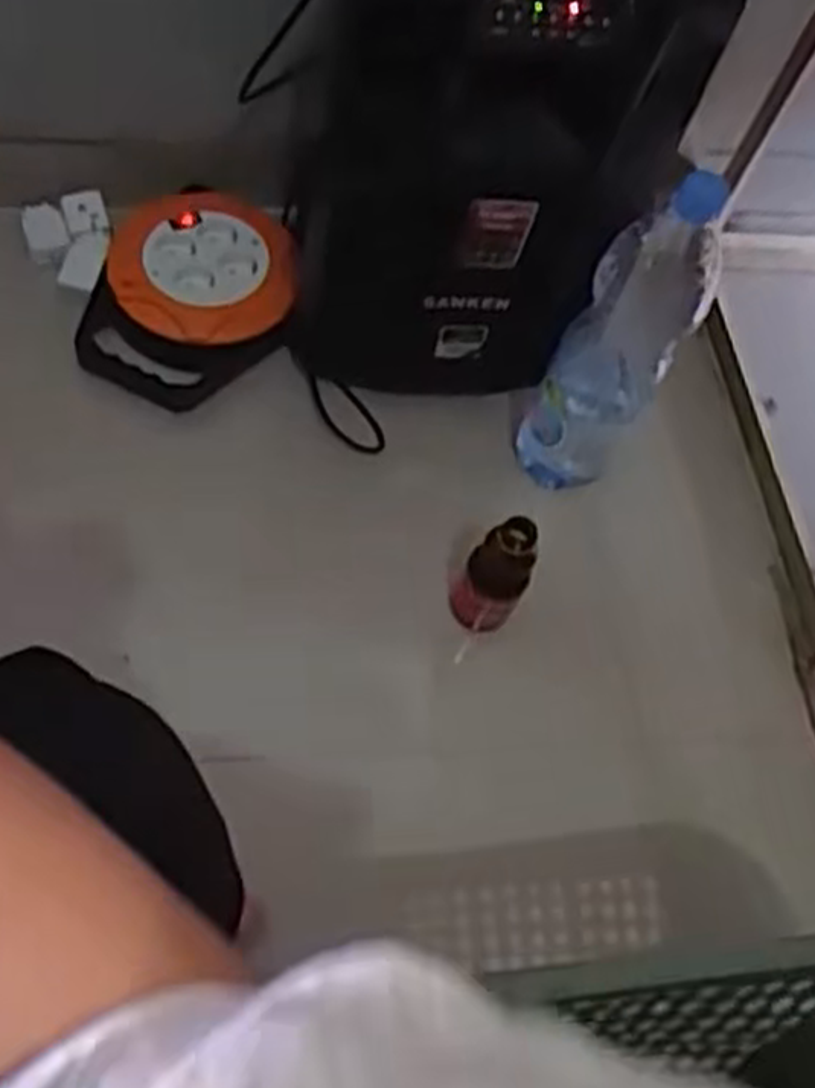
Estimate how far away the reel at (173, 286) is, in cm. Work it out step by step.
Edges: (233, 196), (159, 406)
Real size ≈ 23.7 cm
Size in pixels = sqrt((233 - 159)^2 + (406 - 196)^2) = 223 px
Focal length ≈ 1150 px
Distance from the camera = focal length * real size / size in pixels = 1150 * 23.7 / 223 = 122.2 cm
